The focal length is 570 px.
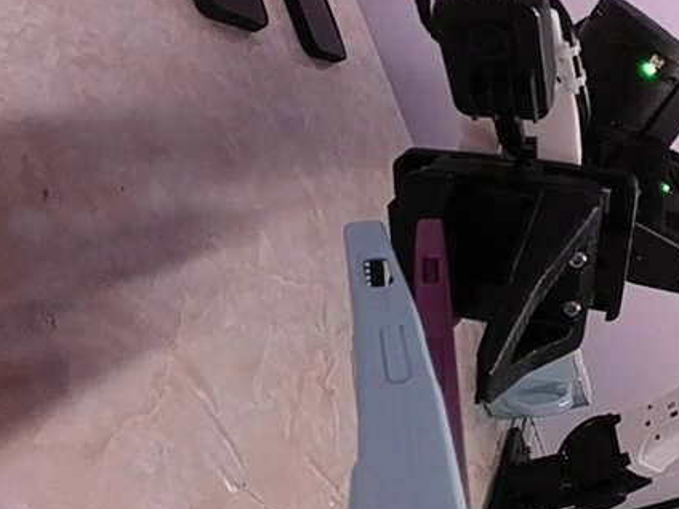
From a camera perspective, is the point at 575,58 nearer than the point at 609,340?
Yes

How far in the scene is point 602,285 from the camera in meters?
0.207

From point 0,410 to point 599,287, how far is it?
22.2cm

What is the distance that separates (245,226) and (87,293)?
0.123 metres

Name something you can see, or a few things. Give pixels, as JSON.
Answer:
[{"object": "phone case", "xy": [405, 485]}]

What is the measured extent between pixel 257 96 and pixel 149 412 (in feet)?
0.764

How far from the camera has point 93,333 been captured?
20.1 cm

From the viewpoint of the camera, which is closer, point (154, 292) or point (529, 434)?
point (154, 292)

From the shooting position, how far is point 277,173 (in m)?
0.366

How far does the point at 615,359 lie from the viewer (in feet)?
2.279

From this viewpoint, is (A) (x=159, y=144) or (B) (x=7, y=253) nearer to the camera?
(B) (x=7, y=253)

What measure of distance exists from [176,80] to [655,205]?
0.263 metres

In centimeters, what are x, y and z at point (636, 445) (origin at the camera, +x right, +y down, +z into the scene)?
(29.3, 19.3, 48.9)

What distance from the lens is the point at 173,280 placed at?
25.0cm

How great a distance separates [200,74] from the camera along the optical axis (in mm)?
318

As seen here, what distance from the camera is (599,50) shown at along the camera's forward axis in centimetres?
23.6

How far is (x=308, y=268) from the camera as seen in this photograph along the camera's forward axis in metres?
0.360

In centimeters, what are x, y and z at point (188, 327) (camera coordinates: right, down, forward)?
(-6.9, 3.2, 24.9)
